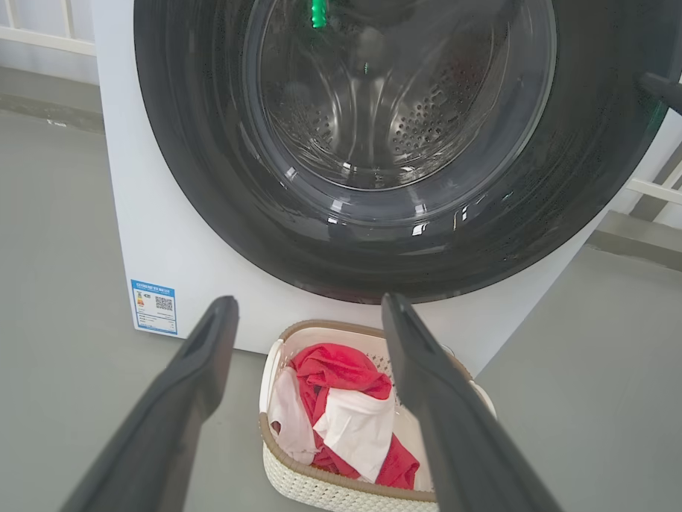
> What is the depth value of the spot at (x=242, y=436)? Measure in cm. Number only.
50.8
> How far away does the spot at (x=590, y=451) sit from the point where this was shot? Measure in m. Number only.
0.705
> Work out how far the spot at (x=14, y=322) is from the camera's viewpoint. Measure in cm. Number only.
51.3
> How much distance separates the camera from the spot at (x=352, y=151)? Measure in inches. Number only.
17.4
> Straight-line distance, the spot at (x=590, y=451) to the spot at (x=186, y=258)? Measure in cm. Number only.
81.5
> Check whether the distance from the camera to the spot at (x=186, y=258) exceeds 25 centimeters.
yep
